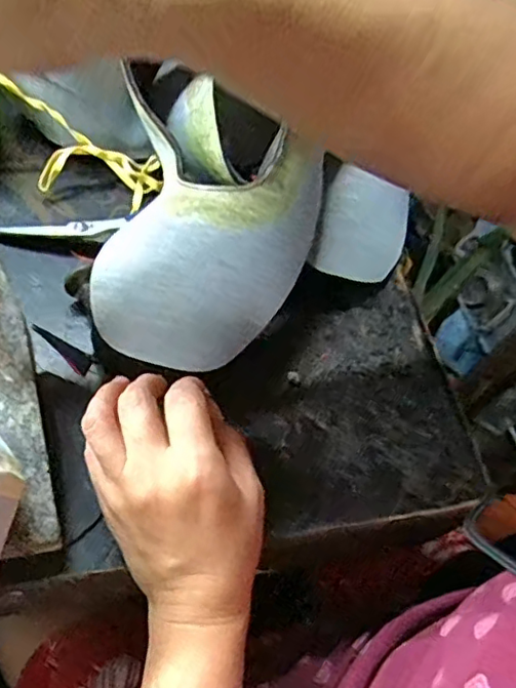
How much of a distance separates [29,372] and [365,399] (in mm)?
210

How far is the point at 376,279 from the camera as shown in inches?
17.96

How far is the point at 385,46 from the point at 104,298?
0.186m

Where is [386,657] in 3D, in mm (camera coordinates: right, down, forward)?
(73, 182, 347)

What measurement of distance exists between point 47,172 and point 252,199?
17.1cm

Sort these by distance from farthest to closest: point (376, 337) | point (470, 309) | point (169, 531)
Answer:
1. point (470, 309)
2. point (376, 337)
3. point (169, 531)

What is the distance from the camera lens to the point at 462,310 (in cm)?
110.8

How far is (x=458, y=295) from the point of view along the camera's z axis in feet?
3.623

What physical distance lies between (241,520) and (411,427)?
14.6 centimetres

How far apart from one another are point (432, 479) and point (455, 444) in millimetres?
29

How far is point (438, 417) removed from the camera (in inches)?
16.14

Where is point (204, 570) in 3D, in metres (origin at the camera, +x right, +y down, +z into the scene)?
(-0.027, 0.115, 0.295)

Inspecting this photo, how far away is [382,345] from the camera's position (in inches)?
17.15

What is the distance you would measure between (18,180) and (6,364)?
17.7 centimetres

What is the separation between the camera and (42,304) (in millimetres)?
415

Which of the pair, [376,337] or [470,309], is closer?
[376,337]

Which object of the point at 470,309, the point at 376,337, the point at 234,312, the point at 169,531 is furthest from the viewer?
the point at 470,309

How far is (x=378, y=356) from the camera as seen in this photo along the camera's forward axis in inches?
16.92

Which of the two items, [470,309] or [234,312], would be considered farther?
[470,309]

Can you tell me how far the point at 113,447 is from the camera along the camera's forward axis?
0.989 feet

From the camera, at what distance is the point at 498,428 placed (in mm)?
1089

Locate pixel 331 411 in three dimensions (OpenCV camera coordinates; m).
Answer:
(0.043, 0.047, 0.402)
